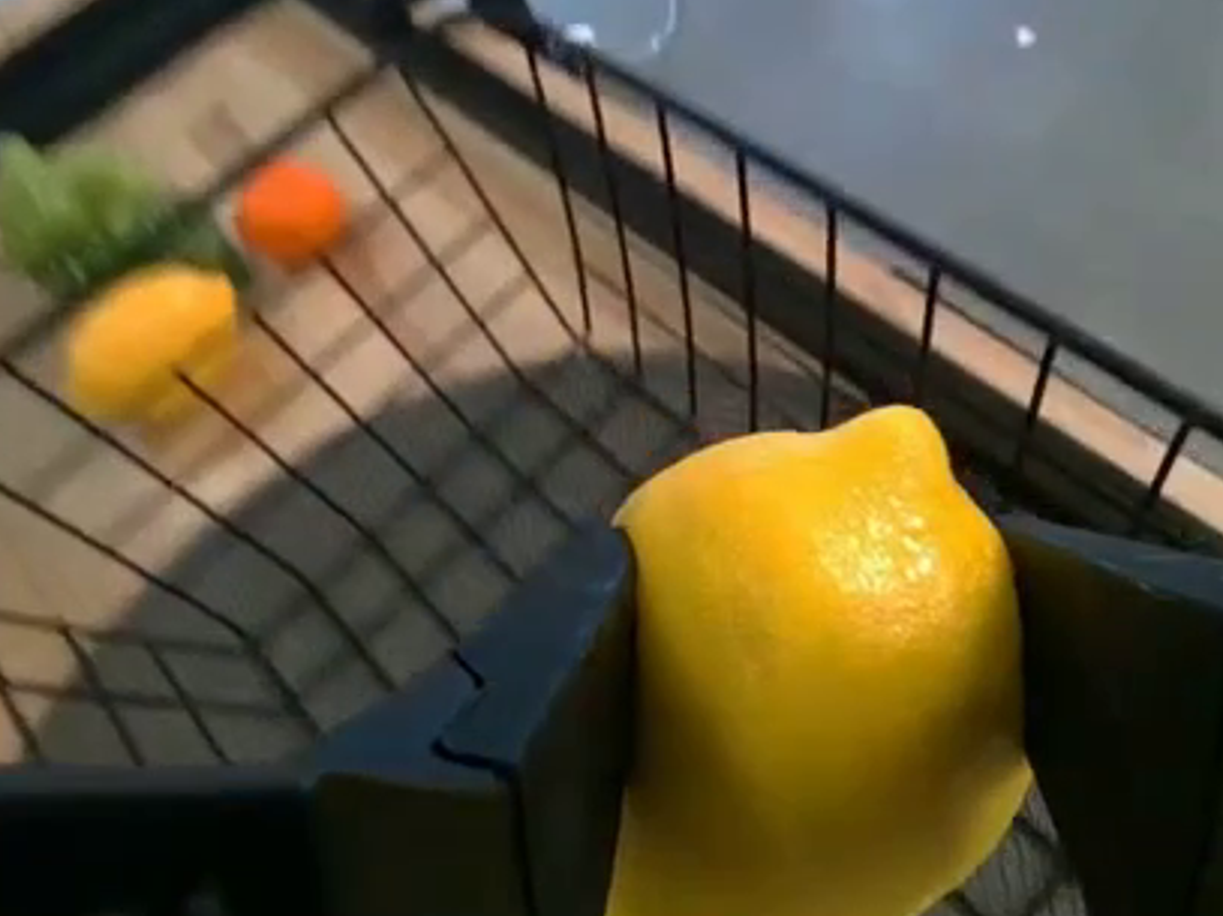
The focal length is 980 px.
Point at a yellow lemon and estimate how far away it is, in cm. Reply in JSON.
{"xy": [154, 325], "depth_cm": 36.8}
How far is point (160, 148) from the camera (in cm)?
48.3
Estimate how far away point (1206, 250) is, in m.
1.345
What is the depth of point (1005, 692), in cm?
9.2
